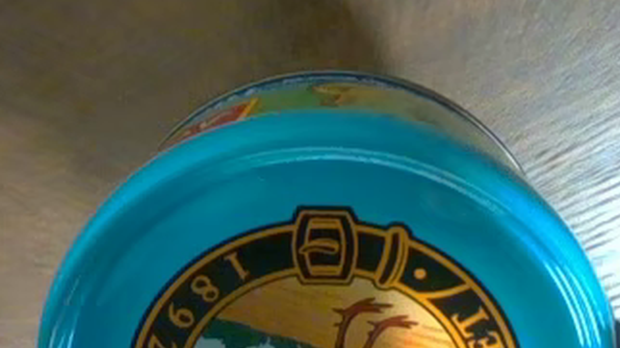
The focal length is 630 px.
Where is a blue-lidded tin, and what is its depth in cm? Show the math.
Location: (328, 312)
Endpoints: (58, 273), (594, 273)
Size in the image = 594 - 58 = 536 px
Real size: about 6.4 cm
Depth = focal length * real size / size in the image = 630 * 6.4 / 536 = 7.5 cm
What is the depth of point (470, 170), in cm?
7.2
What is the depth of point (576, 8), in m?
0.13
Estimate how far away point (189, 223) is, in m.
0.07
